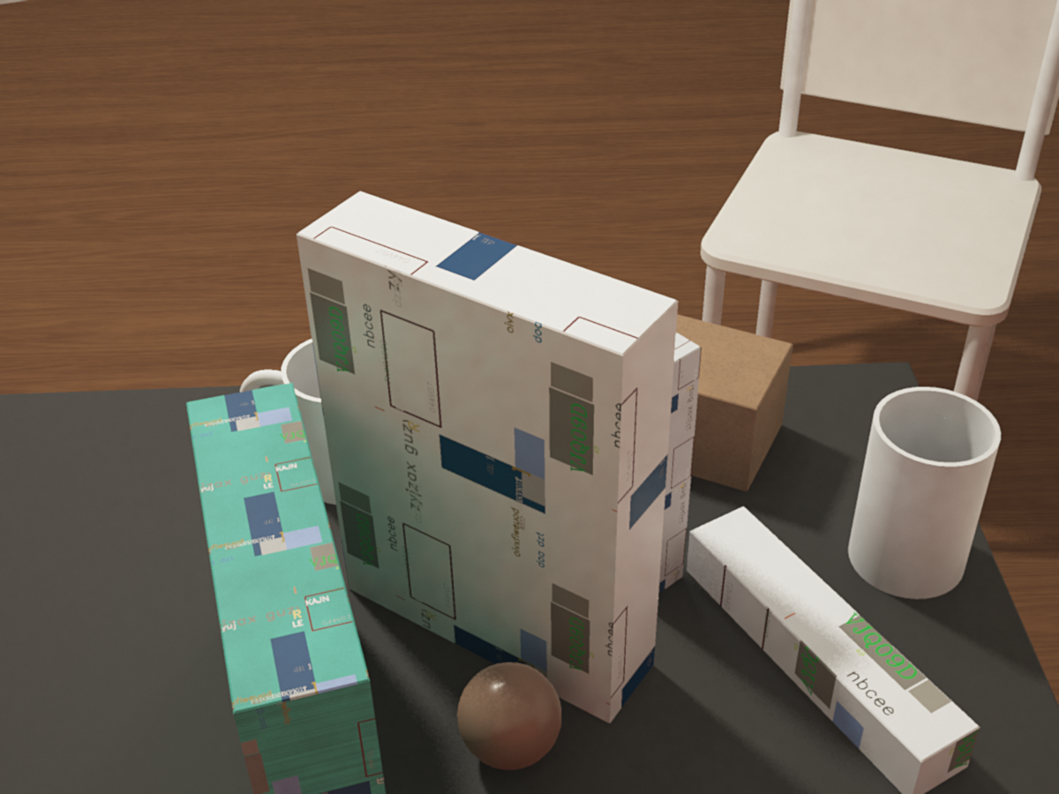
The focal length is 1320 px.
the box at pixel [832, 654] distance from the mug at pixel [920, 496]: 10.8 cm
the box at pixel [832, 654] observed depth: 73.6 cm
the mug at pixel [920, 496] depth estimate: 76.4 cm
